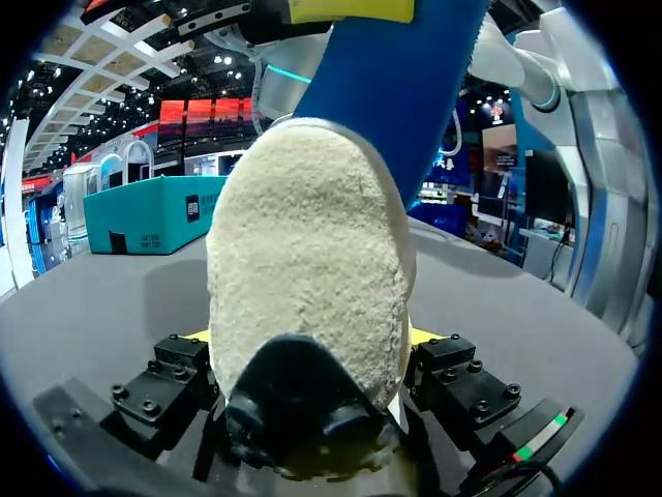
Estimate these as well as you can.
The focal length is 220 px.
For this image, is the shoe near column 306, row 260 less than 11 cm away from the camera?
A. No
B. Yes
B. Yes
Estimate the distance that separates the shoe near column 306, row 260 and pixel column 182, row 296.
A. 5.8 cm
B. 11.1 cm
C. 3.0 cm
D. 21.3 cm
D. 21.3 cm
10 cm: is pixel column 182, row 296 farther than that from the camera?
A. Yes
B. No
A. Yes
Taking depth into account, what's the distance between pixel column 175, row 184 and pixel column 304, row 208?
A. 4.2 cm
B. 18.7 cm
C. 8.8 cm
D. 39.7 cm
D. 39.7 cm
